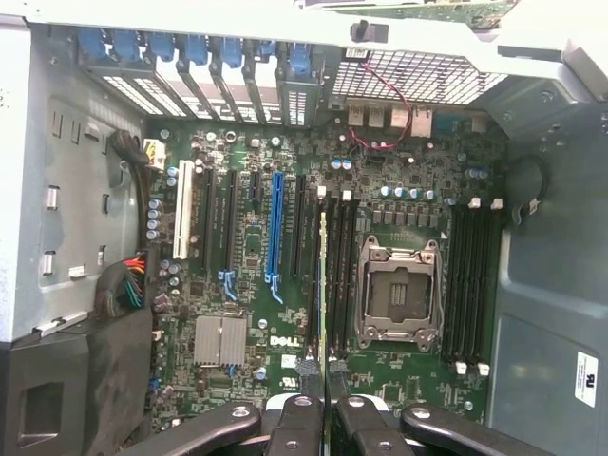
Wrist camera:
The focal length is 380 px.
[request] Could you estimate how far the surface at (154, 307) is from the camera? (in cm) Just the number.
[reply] 32.6
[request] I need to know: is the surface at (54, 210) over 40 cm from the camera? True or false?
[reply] False.
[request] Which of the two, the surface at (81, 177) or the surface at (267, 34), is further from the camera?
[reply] surface at (81, 177)
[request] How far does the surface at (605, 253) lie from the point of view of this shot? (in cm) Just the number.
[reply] 22.6
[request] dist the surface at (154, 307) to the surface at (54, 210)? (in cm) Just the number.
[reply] 13.5
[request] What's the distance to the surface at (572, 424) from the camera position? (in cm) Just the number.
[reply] 24.1
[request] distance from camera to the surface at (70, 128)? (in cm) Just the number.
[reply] 22.7
